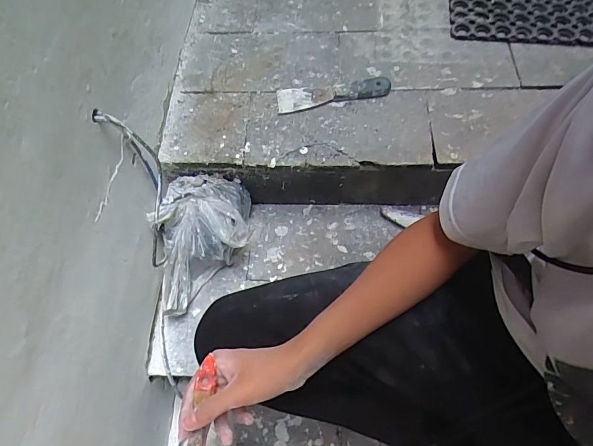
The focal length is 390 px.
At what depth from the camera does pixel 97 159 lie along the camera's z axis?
0.482 meters

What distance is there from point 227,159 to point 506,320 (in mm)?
454

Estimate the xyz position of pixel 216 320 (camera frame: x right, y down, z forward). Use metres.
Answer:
(-0.097, 0.119, 0.481)

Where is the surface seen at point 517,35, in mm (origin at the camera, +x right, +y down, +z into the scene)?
(421, -356, 752)

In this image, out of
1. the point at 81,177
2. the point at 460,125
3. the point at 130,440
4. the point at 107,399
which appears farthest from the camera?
the point at 460,125

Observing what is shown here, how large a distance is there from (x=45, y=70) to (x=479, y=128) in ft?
2.002

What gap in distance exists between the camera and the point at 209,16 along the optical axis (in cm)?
84.0

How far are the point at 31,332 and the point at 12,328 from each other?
0.023m

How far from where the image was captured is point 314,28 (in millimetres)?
788

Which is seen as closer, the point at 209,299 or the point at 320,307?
the point at 320,307

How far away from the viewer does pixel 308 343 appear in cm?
41.0

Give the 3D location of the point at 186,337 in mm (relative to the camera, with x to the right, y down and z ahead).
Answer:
(-177, 183, 633)

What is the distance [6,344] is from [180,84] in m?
0.532

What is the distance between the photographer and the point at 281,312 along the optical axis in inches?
18.95

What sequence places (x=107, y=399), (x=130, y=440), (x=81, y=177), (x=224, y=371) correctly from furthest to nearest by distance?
1. (x=130, y=440)
2. (x=107, y=399)
3. (x=81, y=177)
4. (x=224, y=371)

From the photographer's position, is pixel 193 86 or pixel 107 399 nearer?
pixel 107 399

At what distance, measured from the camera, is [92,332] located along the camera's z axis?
460 millimetres

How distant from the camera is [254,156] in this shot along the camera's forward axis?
0.646m

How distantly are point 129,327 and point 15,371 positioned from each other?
0.206 m

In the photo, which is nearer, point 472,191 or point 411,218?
point 472,191

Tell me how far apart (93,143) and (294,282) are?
29.8 centimetres

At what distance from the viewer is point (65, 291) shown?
42.0cm

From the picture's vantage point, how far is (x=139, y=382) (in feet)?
1.906
